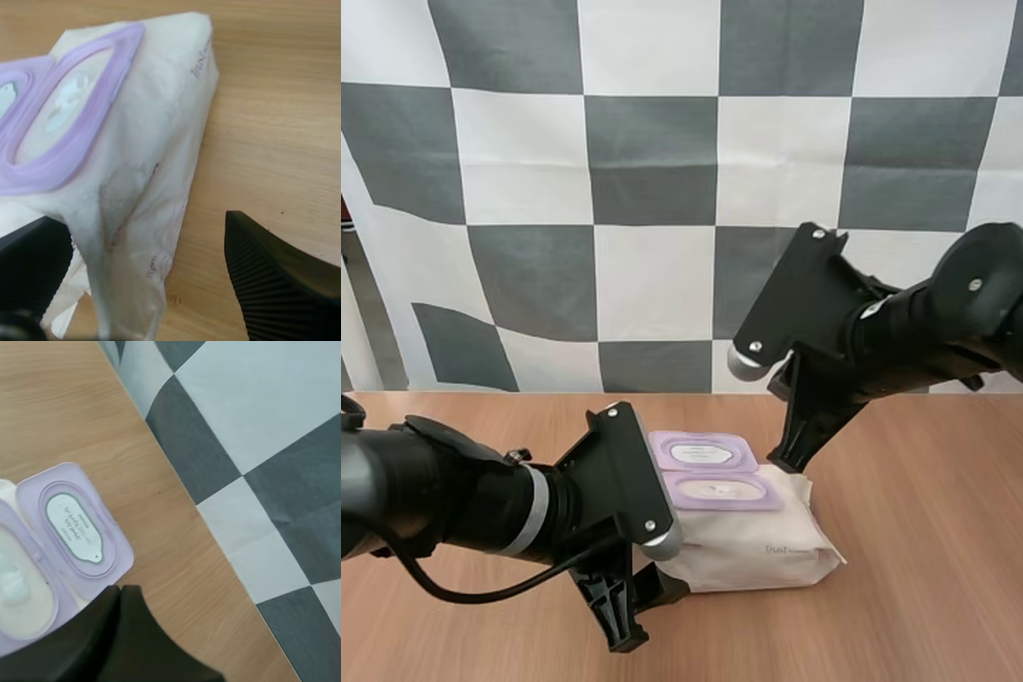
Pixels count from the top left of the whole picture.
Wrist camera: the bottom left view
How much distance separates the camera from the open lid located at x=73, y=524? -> Roughly 25.5 cm
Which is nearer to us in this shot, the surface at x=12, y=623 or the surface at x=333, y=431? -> The surface at x=12, y=623
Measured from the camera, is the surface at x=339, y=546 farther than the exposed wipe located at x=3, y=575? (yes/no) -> Yes
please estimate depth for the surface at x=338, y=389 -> Roughly 30.1 cm
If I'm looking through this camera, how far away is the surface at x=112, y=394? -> Roughly 42.5 cm
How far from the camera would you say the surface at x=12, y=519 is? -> Roughly 22.1 cm
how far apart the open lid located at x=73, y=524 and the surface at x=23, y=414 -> Roughly 17.3 cm
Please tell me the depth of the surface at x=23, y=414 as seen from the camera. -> Roughly 34.1 cm
